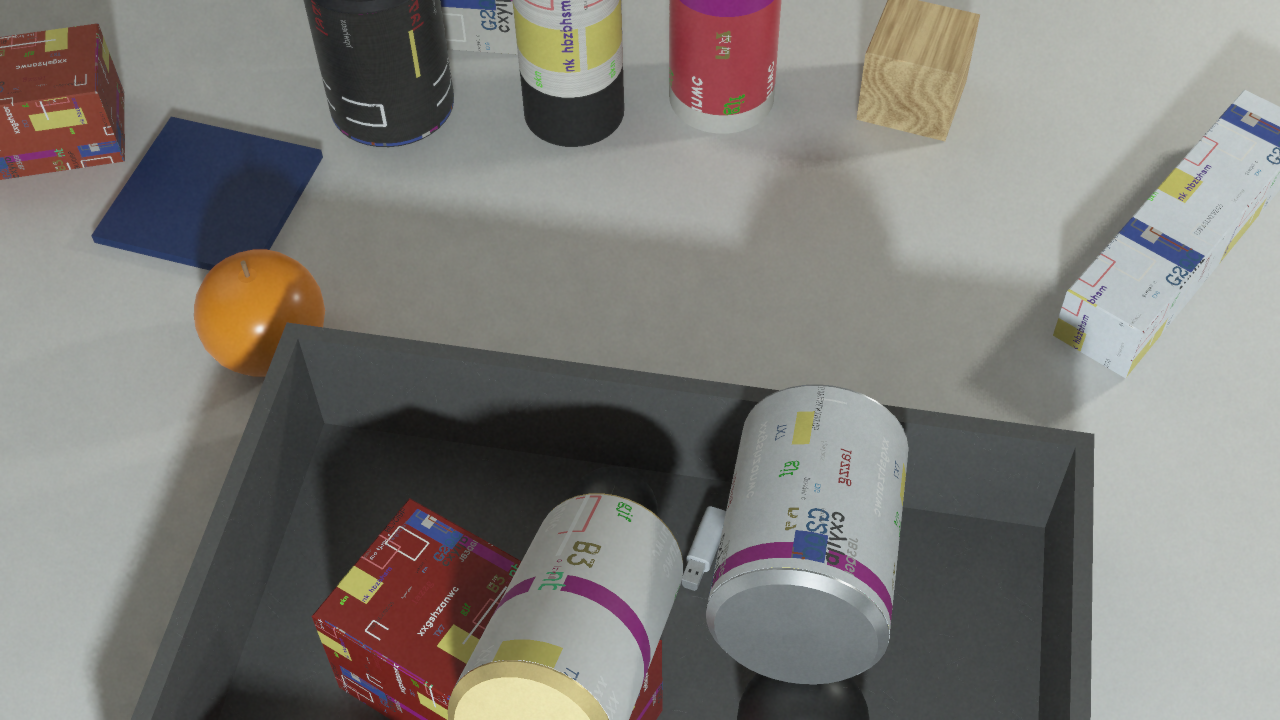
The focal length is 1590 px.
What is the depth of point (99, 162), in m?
0.923
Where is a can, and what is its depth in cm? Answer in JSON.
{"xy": [576, 618], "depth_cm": 60.7}
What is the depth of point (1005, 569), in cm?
75.7
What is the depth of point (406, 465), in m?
0.796
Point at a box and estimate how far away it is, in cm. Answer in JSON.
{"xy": [1175, 238], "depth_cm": 83.0}
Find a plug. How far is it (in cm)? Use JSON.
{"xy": [703, 547], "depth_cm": 75.3}
